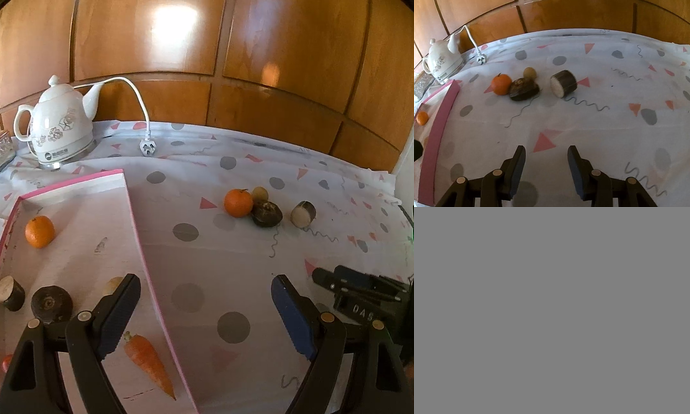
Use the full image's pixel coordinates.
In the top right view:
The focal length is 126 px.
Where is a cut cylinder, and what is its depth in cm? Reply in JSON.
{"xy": [563, 83], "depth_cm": 16.4}
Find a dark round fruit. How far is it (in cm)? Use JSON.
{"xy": [523, 89], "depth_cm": 17.8}
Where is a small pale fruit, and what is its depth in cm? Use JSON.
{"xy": [530, 72], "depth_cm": 21.2}
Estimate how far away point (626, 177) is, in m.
0.097
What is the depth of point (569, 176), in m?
0.111
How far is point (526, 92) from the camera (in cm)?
17.8
